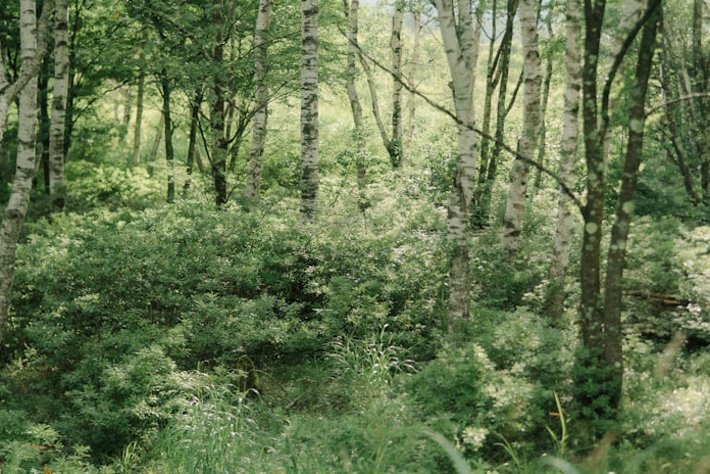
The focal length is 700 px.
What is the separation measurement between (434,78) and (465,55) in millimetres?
30285

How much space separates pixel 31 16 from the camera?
7605mm

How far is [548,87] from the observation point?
1792 centimetres

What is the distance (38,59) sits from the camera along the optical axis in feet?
24.3

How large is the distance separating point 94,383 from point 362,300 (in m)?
3.26

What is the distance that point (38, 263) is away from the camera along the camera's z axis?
974cm

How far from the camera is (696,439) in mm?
5092

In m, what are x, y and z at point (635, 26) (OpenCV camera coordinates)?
(2.24, -1.68, 5.46)

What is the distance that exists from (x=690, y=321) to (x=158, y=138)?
18554 millimetres

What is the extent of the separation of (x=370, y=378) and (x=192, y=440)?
6.76ft

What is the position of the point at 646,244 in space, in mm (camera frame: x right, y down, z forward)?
(4361, 114, 10352)

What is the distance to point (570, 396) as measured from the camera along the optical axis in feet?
19.9

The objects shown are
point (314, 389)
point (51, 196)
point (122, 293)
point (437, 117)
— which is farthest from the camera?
point (437, 117)

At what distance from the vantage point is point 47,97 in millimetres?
17486

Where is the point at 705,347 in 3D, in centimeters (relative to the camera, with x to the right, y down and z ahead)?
(376, 119, 745)

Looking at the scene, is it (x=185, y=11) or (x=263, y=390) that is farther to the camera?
(x=185, y=11)

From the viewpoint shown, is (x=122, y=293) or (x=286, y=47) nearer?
(x=122, y=293)

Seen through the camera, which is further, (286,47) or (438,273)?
(286,47)

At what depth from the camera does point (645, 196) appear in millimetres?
14143

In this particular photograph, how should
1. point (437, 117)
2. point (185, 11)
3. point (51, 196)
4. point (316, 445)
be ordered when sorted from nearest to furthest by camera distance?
point (316, 445) < point (185, 11) < point (51, 196) < point (437, 117)

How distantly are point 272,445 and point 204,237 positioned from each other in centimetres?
493

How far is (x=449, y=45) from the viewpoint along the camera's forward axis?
295 inches

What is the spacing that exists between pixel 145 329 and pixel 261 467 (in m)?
3.82
